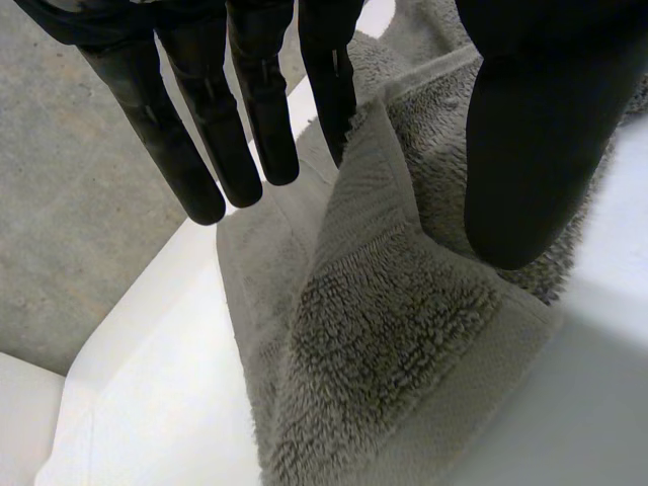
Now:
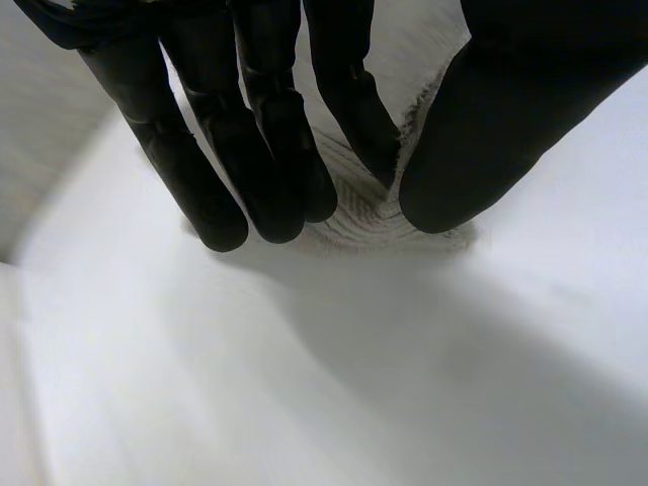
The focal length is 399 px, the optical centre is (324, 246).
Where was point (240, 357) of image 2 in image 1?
out of view
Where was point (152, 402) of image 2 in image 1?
out of view
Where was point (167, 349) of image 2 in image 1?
out of view
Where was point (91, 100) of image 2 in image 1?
[166, 192]
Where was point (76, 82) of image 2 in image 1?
[153, 173]
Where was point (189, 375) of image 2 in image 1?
out of view
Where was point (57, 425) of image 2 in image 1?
out of view
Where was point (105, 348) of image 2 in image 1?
out of view
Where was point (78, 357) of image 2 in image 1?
out of view
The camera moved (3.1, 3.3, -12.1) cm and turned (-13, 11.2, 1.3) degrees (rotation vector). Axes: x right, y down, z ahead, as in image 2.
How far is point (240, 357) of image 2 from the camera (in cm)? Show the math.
Same point in image 1: out of view, so can't triangulate
Depth ≈ 27.1 cm
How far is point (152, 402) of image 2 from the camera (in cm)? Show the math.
Same point in image 1: out of view, so can't triangulate
Depth ≈ 30.0 cm
